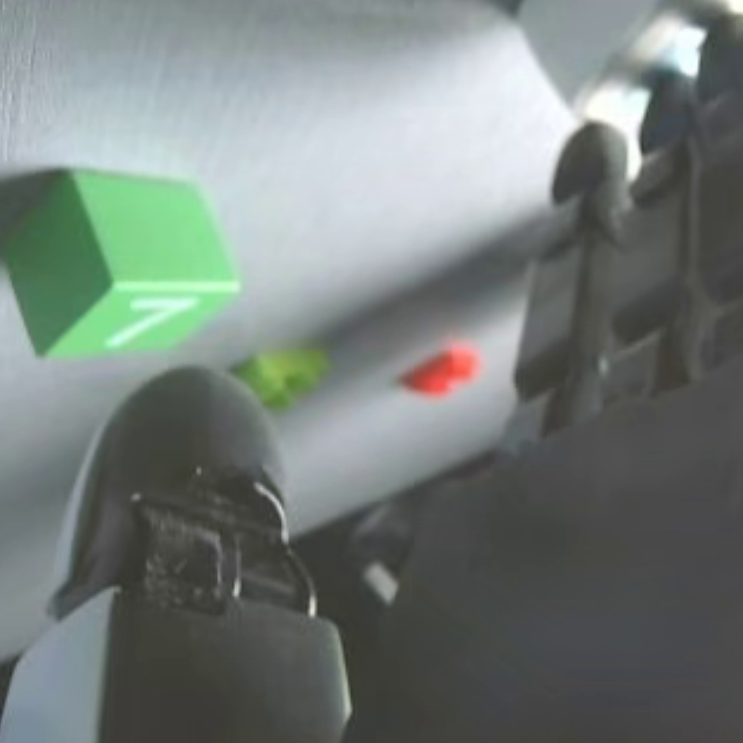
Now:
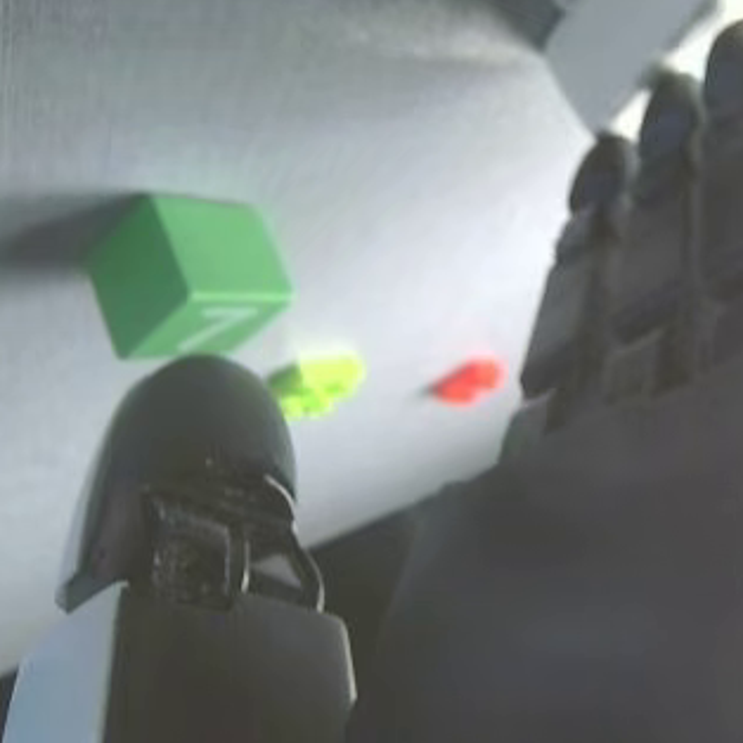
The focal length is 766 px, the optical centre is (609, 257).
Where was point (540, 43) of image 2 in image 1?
[512, 7]
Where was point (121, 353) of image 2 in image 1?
[40, 348]
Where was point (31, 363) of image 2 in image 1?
out of view
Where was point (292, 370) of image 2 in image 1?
[249, 364]
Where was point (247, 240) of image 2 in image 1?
[183, 223]
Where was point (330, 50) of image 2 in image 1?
[271, 7]
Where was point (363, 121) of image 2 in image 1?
[314, 91]
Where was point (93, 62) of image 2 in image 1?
out of view
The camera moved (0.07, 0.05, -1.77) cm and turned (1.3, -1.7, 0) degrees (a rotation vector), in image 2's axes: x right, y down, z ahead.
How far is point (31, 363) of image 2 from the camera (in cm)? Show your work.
Match in image 1: out of view, so can't triangulate
Depth ≈ 21.1 cm
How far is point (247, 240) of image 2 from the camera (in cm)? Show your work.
Match in image 1: (183, 223)
Lens distortion: small
With the camera's turn undone = (183, 223) rotated by (-1.3, 1.7, 0) degrees = (213, 241)
Parallax in x = 213 − 247 = -34 px
Pixels from centre = 213 − 609 = -396 px
Depth = (focal length × move right − pixels from centre × move ahead) ÷ parallax = (766 × 0.07 − (-396) × (-1.77)) ÷ (-34) = (53.62 − 700.92) ÷ (-34) = -647.3 ÷ (-34) = 19.0 cm
